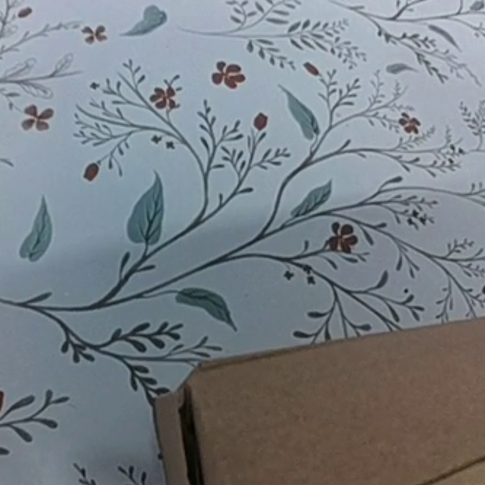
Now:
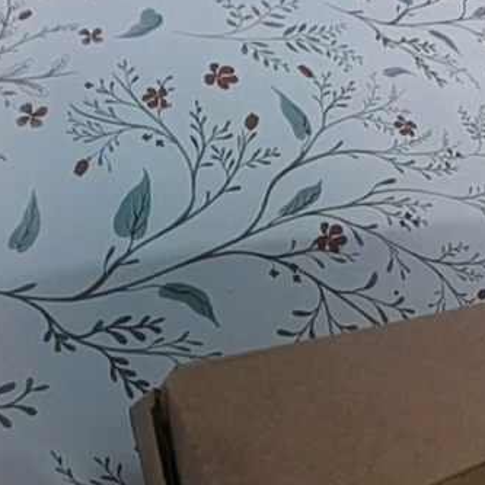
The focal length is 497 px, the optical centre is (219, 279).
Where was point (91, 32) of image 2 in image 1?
[94, 30]
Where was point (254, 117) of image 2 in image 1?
[262, 116]
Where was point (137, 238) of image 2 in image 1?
[152, 243]
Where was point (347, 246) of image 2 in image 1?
[358, 246]
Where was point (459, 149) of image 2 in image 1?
[461, 145]
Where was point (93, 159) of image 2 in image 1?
[103, 162]
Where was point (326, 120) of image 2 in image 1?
[334, 118]
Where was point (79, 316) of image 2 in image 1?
[96, 325]
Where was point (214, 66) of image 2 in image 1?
[221, 64]
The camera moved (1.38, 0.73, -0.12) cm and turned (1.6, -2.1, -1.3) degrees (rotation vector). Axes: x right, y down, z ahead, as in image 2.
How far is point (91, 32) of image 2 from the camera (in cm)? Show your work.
Same point in image 1: (94, 30)
Lens distortion: too large to triangulate
Depth by eye ≈ 22.3 cm
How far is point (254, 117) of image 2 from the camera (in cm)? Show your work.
Same point in image 1: (262, 116)
Lens distortion: too large to triangulate
Depth by eye ≈ 23.0 cm
